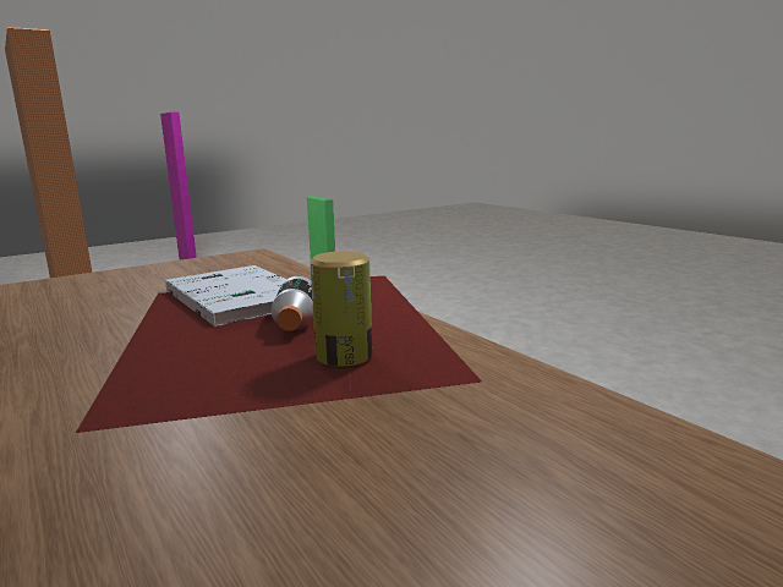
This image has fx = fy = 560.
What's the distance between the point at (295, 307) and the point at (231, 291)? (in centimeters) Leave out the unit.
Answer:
20.1
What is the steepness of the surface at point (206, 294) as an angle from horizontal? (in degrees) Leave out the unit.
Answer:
0
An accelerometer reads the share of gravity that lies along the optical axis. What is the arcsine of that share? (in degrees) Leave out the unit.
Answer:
16
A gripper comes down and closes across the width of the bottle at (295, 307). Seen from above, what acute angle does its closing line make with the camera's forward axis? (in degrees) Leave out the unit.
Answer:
87
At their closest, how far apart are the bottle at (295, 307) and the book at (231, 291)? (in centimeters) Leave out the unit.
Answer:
0.6
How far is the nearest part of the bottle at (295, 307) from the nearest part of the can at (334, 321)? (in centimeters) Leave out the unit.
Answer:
5.3
